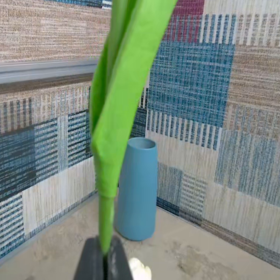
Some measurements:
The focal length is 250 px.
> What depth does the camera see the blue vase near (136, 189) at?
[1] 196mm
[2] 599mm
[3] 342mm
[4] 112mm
2
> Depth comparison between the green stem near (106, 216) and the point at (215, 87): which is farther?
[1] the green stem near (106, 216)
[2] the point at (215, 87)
2
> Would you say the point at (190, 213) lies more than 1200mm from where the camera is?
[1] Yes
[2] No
2
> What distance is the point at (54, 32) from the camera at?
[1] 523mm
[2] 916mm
1
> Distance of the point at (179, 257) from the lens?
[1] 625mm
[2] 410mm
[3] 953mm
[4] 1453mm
1
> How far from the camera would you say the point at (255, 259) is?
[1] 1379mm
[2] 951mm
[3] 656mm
3
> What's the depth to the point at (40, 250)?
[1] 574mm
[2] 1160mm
1
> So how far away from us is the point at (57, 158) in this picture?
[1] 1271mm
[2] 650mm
2
